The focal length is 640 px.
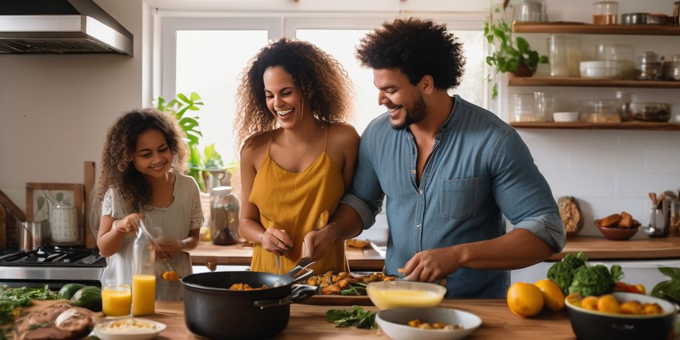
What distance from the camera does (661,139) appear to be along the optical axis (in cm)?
417

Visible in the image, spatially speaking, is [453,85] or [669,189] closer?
[453,85]

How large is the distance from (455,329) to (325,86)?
4.30ft

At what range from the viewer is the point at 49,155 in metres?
4.05

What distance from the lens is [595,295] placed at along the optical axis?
1.57 metres

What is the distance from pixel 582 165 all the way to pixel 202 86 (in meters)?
2.56

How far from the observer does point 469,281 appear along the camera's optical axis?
2191mm

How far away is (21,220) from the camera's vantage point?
400 centimetres

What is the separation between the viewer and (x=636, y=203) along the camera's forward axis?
13.7 ft

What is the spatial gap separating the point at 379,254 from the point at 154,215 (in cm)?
141

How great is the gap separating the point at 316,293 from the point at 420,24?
1.09 m

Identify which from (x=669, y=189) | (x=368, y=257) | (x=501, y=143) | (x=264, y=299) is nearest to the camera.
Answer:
(x=264, y=299)

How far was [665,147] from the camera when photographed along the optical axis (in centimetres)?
418

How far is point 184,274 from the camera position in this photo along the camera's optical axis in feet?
8.47

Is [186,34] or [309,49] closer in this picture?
[309,49]

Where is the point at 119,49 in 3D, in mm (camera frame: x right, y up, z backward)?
(-1282, 702, -3730)

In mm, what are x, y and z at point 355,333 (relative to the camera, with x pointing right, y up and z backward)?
(38, -398, -1562)

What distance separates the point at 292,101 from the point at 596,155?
258 cm

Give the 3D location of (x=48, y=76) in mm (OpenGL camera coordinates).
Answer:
(-1837, 589, -4039)

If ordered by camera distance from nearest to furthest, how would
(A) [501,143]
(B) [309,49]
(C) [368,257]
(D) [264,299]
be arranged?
(D) [264,299] → (A) [501,143] → (B) [309,49] → (C) [368,257]

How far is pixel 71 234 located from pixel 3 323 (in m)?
2.53

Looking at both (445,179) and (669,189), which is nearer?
(445,179)

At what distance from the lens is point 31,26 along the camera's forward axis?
3264 mm
